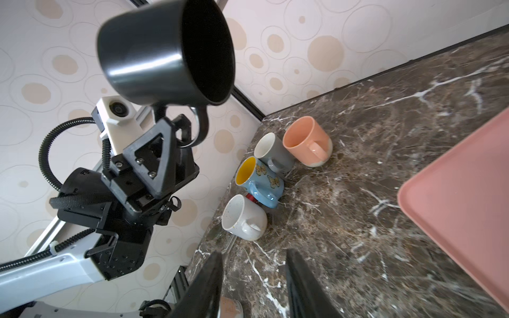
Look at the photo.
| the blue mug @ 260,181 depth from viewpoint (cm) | 44.3 |
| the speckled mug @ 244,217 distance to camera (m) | 0.419 |
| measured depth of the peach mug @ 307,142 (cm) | 38.1 |
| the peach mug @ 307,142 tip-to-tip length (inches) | 4.8 |
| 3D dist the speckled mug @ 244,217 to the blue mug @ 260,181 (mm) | 88 |
